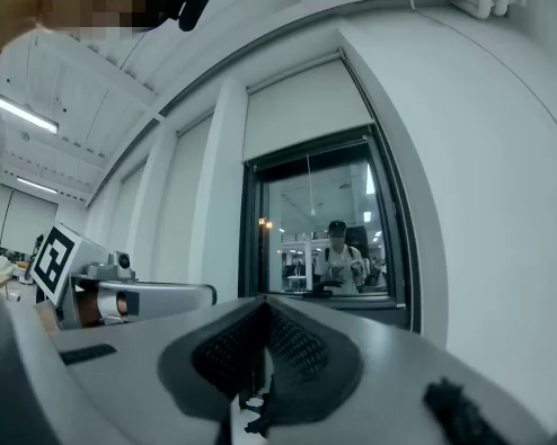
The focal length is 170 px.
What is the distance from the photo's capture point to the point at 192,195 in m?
1.09

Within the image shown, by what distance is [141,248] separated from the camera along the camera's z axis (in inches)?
42.85

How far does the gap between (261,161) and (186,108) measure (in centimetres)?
107.3

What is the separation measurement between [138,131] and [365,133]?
7.543 ft

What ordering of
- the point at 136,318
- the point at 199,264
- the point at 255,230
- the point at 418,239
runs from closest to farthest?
1. the point at 136,318
2. the point at 418,239
3. the point at 199,264
4. the point at 255,230

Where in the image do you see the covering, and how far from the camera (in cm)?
(307,108), 84.4 cm

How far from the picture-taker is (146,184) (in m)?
1.20

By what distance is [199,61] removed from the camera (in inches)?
36.73

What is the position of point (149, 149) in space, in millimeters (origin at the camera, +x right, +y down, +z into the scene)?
(-1637, -925, 1720)

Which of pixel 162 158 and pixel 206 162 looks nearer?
pixel 206 162

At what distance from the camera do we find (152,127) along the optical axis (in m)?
1.53

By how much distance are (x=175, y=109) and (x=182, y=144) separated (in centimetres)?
39.4

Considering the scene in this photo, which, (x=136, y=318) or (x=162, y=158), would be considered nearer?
(x=136, y=318)

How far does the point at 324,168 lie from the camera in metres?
0.96

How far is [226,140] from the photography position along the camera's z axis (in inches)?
32.97

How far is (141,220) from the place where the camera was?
1117 millimetres

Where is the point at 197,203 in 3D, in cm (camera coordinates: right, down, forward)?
(-36.1, -8.4, 71.2)

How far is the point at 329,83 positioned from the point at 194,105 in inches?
46.41

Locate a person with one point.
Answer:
[337,250]
